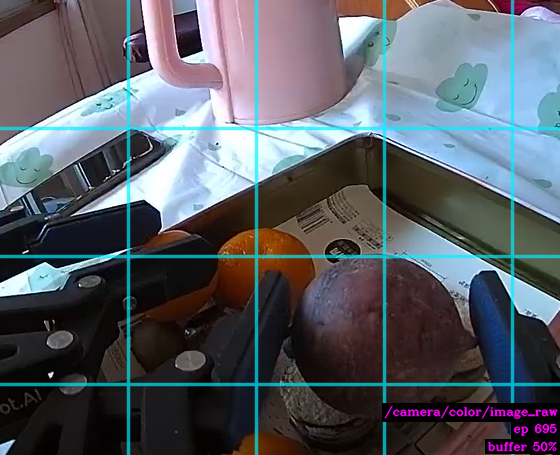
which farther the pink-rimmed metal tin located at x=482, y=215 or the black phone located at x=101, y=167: the black phone
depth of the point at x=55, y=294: 103 mm
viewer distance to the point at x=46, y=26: 1570 mm
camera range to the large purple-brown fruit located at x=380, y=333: 94 mm
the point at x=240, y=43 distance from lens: 329 mm
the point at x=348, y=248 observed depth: 224 mm
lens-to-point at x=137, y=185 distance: 322 mm
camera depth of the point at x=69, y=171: 351 mm
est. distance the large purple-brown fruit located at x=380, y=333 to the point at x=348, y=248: 132 mm
